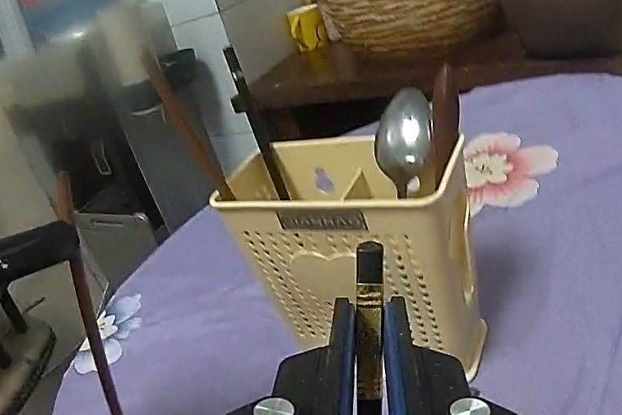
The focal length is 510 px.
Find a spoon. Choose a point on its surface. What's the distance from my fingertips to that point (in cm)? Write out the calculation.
Where the fingertips would meet: pixel (371, 324), depth: about 12.9 cm
Spoon: pixel (405, 149), depth: about 29.0 cm
Ahead = object depth - fingertip depth = 29.0 - 12.9 = 16.1 cm
Right of the fingertips: about 2.0 cm
Down from the fingertips: about -5.7 cm
Distance = sqrt(ahead^2 + right^2 + down^2) = sqrt(16.1^2 + 2.0^2 + (-5.7)^2) = 17.2 cm
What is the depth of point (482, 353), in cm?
33.0
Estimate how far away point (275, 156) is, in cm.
33.8
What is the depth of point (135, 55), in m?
0.91
